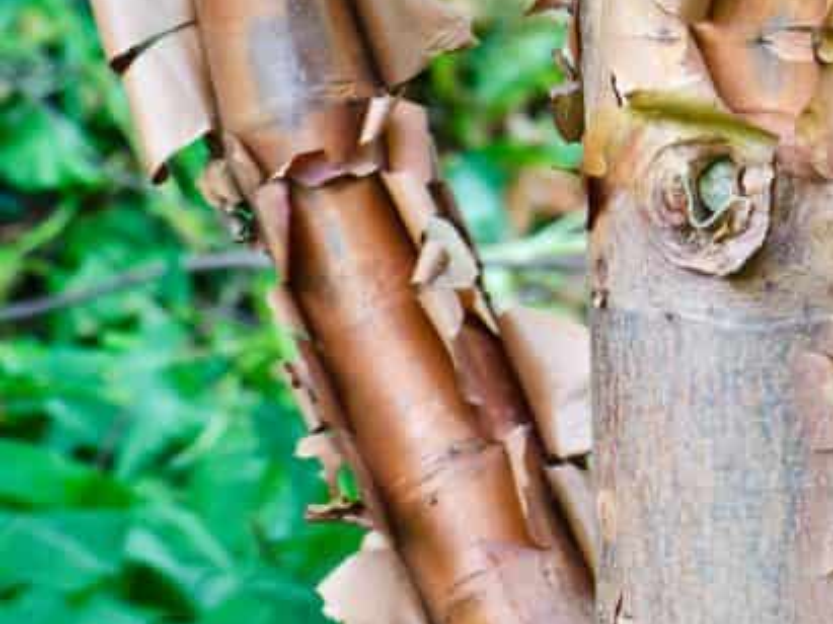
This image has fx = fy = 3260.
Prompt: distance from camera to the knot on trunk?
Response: about 100.5 centimetres

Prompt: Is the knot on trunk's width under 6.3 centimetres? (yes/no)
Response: yes

